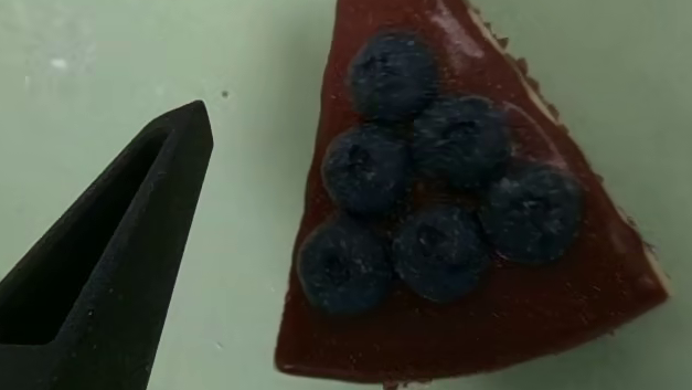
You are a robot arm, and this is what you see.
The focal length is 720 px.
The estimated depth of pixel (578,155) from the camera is 116 mm.
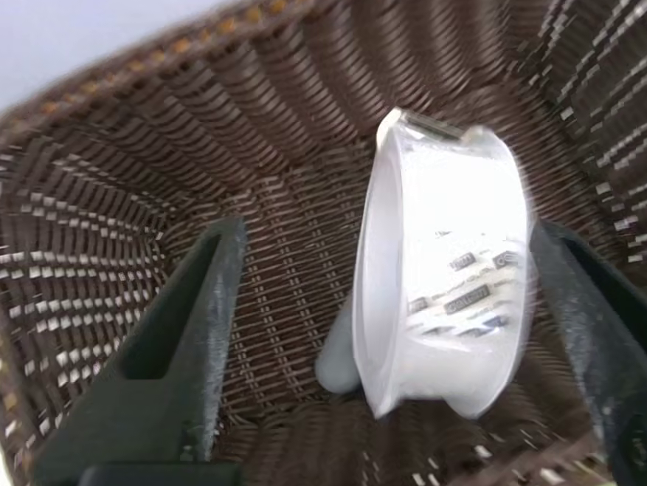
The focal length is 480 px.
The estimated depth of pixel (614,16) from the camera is 185 mm.
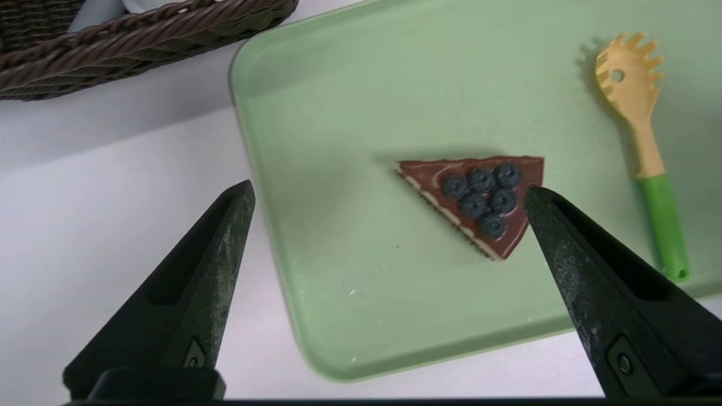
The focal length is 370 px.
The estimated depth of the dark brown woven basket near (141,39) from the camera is 189 mm.
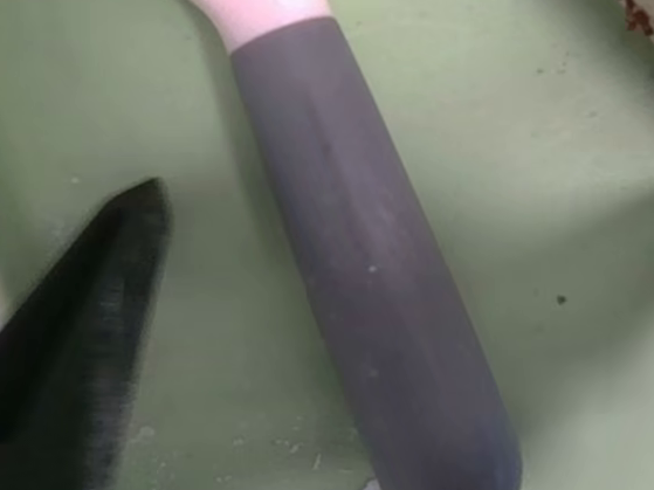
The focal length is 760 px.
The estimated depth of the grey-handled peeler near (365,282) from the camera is 113 mm.
